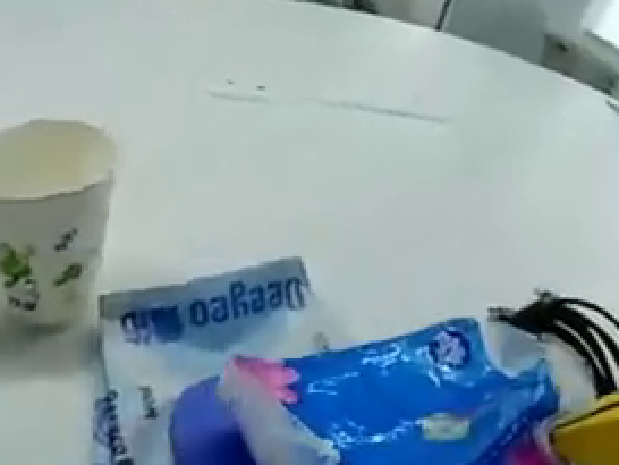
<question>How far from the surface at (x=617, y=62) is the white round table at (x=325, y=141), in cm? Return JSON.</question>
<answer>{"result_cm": 274.0}</answer>
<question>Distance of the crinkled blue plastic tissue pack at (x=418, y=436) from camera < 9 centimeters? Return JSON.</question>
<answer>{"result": false}</answer>
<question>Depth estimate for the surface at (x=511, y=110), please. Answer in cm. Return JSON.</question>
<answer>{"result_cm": 72.4}</answer>
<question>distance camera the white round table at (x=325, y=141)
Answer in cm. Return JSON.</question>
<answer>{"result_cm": 43.1}</answer>
